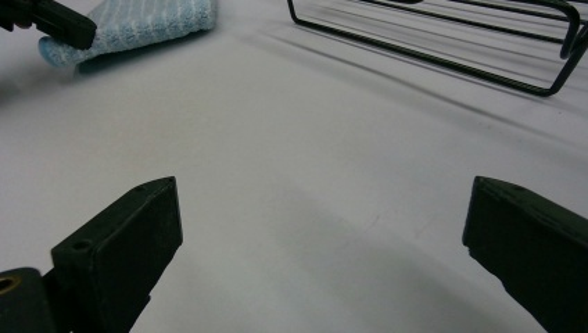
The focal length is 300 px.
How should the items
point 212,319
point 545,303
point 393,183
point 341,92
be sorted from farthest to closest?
point 341,92, point 393,183, point 212,319, point 545,303

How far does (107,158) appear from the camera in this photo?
210 millimetres

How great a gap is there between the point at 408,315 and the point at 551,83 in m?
0.154

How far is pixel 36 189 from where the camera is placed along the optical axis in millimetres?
206

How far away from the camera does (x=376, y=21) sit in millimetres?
242

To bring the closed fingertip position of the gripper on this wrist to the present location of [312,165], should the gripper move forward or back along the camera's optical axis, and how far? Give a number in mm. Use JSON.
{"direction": "forward", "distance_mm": 56}

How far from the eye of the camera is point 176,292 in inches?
5.54

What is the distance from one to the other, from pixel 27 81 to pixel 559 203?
1.468 feet

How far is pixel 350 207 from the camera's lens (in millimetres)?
148

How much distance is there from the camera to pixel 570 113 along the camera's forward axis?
0.154 meters

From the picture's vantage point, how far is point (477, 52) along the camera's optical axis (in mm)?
196

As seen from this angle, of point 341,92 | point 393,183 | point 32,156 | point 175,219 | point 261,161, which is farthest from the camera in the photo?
point 32,156

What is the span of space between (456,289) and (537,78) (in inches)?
5.37

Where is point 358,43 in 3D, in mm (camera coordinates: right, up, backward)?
(50, 93, -230)

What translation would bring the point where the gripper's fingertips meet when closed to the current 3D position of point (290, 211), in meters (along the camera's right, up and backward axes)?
(-0.010, -0.017, -0.042)

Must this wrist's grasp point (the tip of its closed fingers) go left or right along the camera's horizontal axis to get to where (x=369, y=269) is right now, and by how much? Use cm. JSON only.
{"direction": "right", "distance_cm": 2.4}

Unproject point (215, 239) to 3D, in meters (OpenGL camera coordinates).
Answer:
(-0.040, -0.037, -0.153)

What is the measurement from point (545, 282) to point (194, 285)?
13.0 cm

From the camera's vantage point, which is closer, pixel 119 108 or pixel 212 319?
pixel 212 319

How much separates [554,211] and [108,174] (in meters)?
0.225

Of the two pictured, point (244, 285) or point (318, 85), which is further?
point (318, 85)

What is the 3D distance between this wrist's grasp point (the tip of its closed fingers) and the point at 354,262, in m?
0.045

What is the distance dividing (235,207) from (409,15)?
0.202 metres

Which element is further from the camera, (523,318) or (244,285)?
(244,285)

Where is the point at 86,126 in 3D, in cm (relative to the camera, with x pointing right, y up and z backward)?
(-16.5, 3.1, -23.9)

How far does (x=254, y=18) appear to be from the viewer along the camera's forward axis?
290 mm

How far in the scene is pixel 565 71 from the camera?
6.13 inches
